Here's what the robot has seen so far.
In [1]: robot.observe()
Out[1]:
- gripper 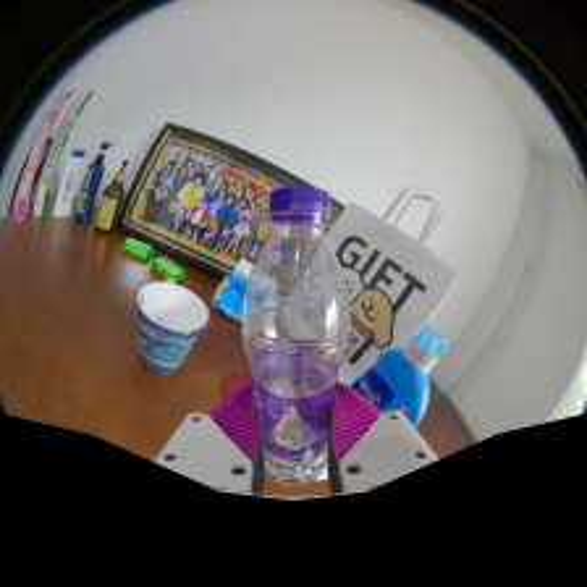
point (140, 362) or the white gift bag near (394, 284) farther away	the white gift bag near (394, 284)
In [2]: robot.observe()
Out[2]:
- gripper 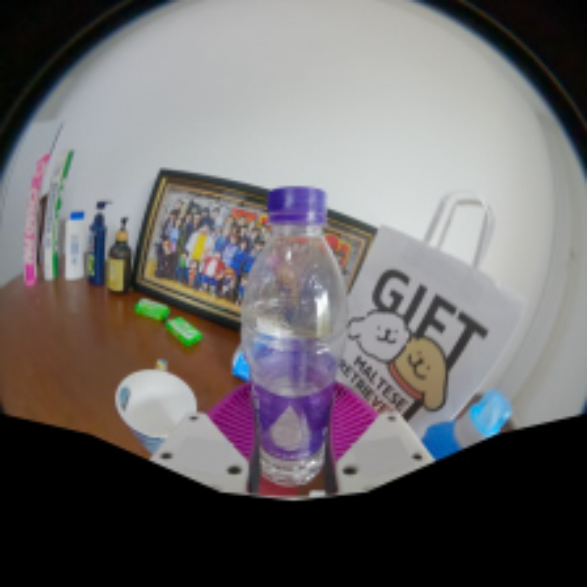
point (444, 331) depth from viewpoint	10.9 inches
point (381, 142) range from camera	18.9 inches
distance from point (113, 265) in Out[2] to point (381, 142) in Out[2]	30.3 inches
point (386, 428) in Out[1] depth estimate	3.3 inches
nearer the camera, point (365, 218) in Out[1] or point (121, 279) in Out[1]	point (121, 279) in Out[1]
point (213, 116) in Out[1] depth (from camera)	19.2 inches
